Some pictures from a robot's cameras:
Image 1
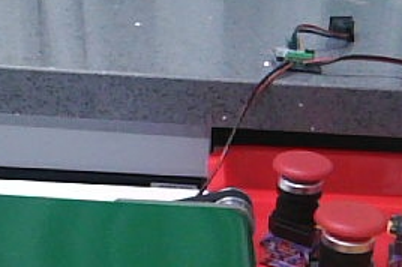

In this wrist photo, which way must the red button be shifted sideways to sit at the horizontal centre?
left
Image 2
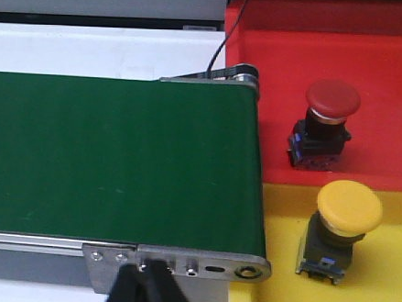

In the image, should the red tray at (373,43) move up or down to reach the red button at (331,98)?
down
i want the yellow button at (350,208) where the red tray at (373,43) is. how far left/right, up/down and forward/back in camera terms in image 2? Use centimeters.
right: 12.3, up: 16.1, forward: 21.3
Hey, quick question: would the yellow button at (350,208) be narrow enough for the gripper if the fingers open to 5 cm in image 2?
yes
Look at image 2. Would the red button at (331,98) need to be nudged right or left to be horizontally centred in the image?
left
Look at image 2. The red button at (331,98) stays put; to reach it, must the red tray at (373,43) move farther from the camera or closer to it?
closer
